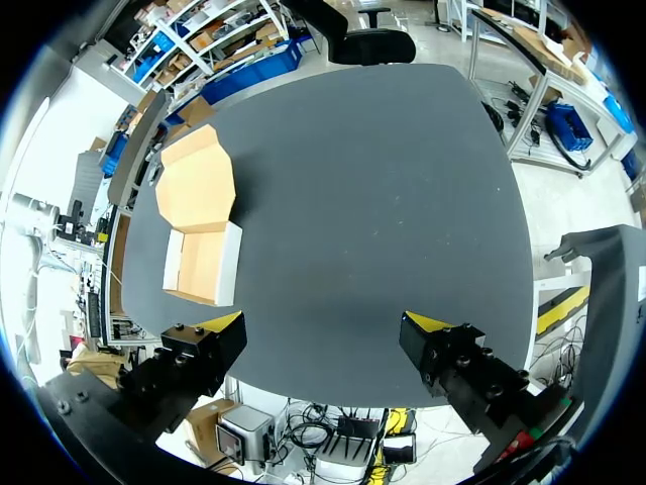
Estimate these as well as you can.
> the camera and the box @ (203, 265) less than 0.25 metres apart? Write 1 for yes and 0 for no.
0
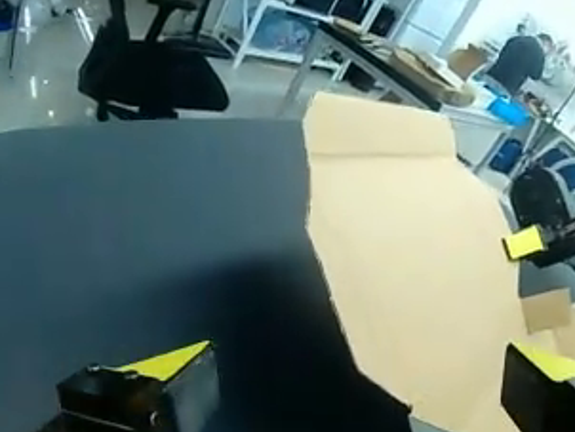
> the camera and the spot at pixel (537, 358) less than 0.05 metres apart? Write 1 for yes and 0 for no.
0
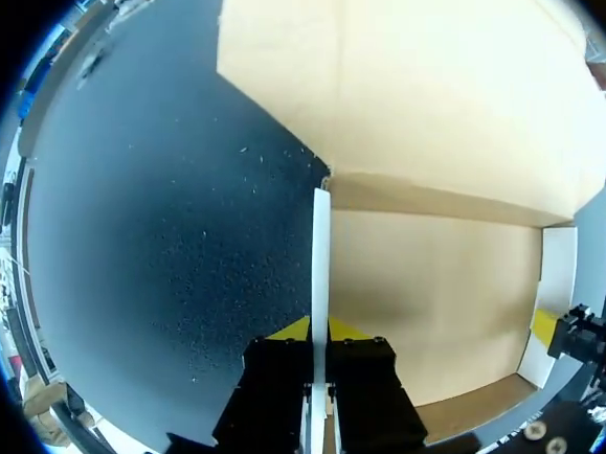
> the camera and the box floor @ (434, 297) less than 0.048 metres apart? Write 1 for yes and 0 for no.
0
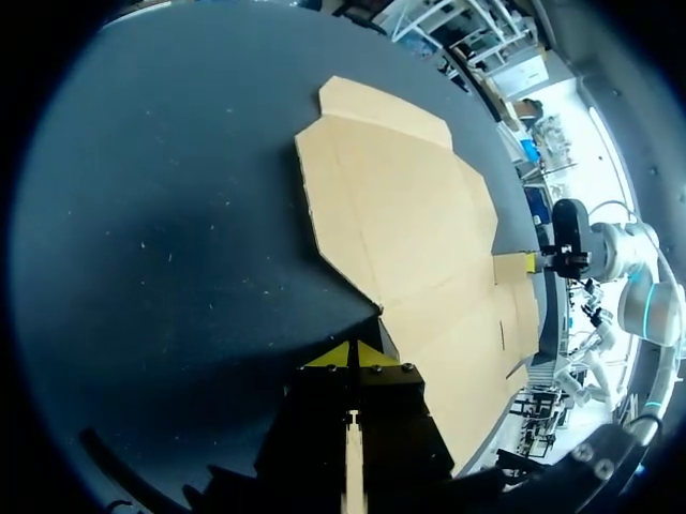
> the camera and the cardboard @ (418, 214) less than 0.08 metres apart? Write 1 for yes and 0 for no.
0
